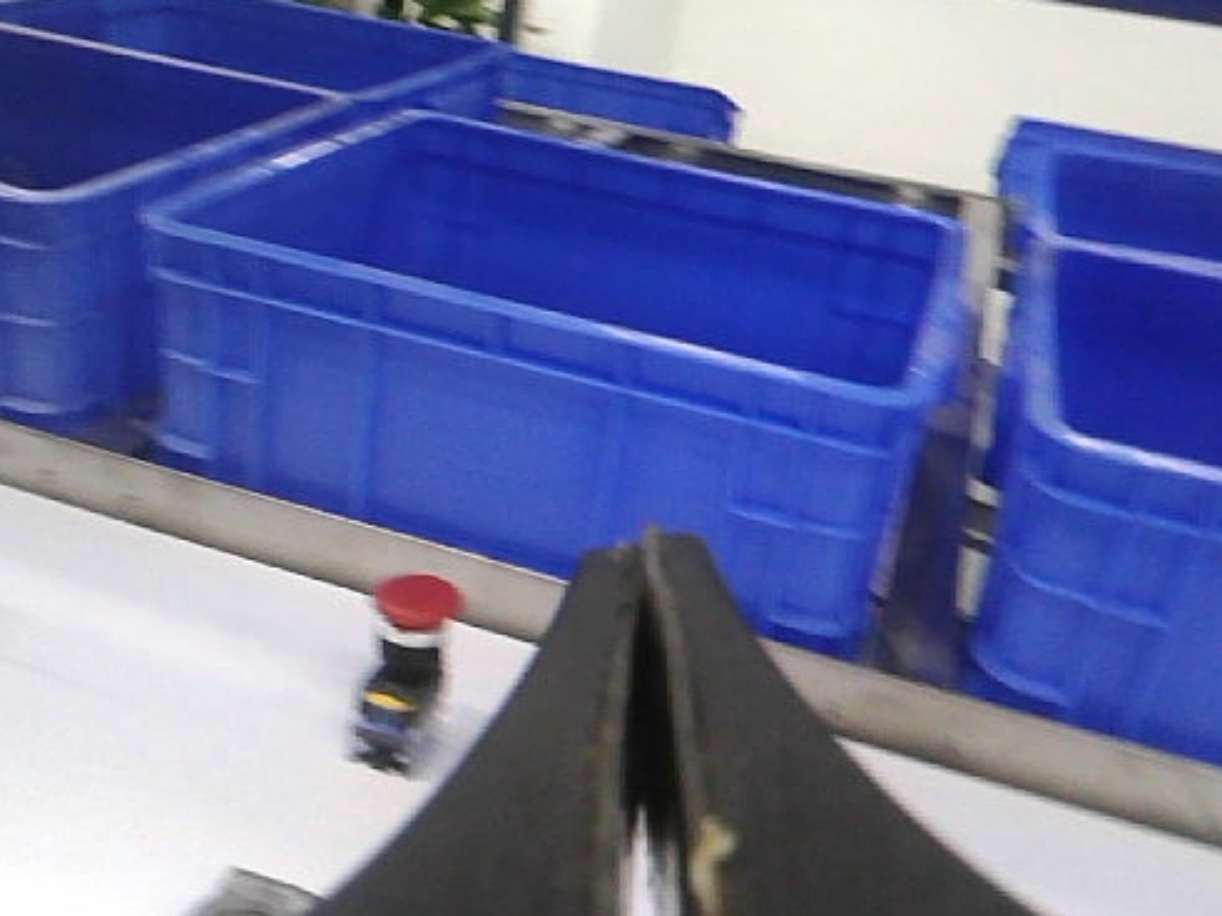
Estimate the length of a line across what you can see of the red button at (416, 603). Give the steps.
Real size ≈ 3.5 cm
Opposite edges: (377, 603), (461, 603)
Size in the image = 461 - 377 = 84 px
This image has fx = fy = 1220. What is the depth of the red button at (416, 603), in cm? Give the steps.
Distance from the camera = focal length · real size / size in the image = 1220 · 3.5 / 84 = 50.8 cm
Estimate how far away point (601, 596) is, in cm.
10.1
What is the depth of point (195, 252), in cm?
64.7
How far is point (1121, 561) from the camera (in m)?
0.554
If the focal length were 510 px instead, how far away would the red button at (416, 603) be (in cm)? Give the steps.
Distance from the camera = focal length · real size / size in the image = 510 · 3.5 / 84 = 21.2 cm
